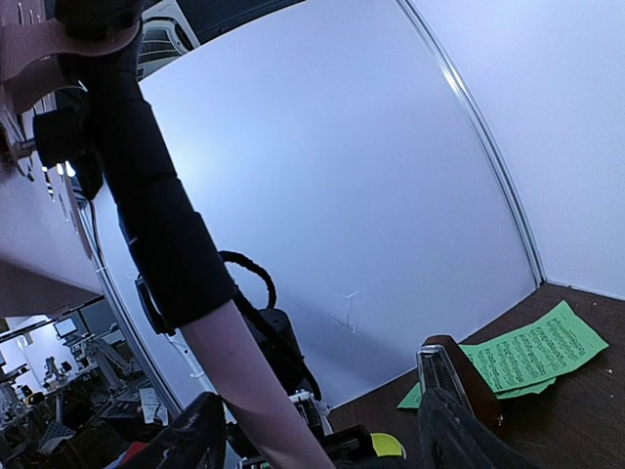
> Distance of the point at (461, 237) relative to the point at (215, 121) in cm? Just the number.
64.9
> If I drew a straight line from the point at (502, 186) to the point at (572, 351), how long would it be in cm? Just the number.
45.8
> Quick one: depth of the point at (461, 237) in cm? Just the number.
75.4
